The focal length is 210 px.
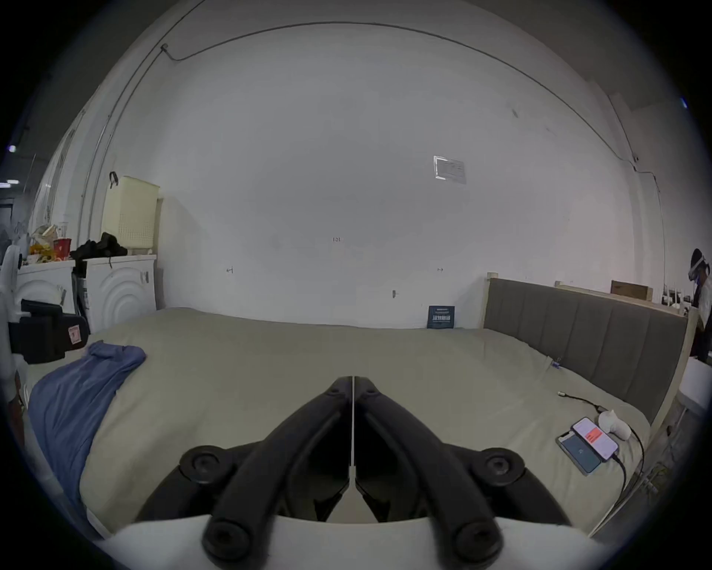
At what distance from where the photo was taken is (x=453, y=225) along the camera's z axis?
113.6 cm

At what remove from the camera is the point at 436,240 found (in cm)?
114.3

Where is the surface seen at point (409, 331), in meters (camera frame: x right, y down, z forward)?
(0.275, 0.237, 1.053)

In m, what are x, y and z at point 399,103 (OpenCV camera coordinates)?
(0.284, -1.201, 1.032)

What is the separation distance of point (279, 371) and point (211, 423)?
281 mm

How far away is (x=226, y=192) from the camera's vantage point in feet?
3.50

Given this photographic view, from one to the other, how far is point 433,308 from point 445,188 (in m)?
0.72

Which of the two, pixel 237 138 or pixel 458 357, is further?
pixel 237 138

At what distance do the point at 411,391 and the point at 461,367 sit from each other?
0.24 meters

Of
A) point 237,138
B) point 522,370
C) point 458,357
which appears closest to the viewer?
point 522,370

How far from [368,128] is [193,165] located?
4.004ft

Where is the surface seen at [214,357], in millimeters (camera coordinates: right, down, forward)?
(-480, 243, 585)

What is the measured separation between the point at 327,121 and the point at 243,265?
1.02 meters

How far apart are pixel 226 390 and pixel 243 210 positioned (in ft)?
3.37

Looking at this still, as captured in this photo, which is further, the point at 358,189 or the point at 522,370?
the point at 358,189

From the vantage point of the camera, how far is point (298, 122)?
1.04 meters

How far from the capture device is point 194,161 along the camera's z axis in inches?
40.29

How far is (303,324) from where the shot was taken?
3.485ft

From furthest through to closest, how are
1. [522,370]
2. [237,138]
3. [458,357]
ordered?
1. [237,138]
2. [458,357]
3. [522,370]

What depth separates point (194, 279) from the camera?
111.6cm

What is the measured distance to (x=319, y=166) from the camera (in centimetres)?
107.6

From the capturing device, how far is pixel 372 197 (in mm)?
1107

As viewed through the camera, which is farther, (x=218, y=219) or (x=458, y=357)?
(x=218, y=219)
